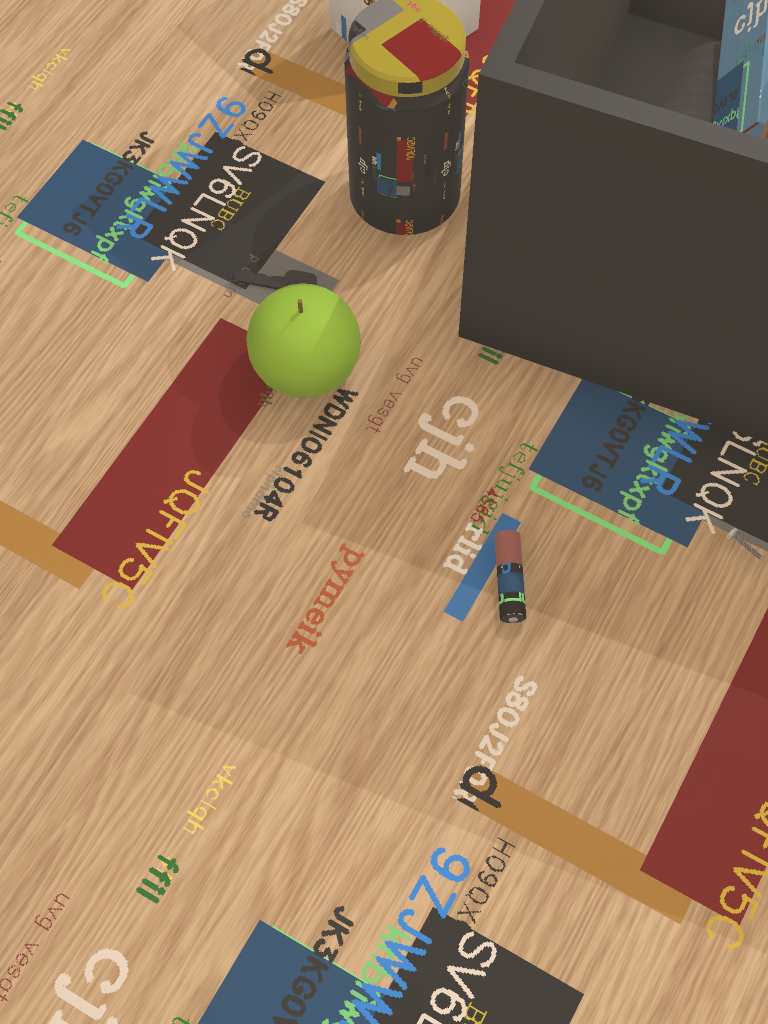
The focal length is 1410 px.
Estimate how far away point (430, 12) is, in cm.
77.9
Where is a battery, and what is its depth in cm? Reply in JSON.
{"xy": [510, 576], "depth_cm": 76.4}
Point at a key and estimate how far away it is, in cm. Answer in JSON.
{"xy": [275, 280], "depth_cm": 86.3}
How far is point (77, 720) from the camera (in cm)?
74.4
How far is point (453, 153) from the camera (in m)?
0.83
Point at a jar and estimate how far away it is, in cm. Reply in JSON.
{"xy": [406, 114], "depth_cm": 77.7}
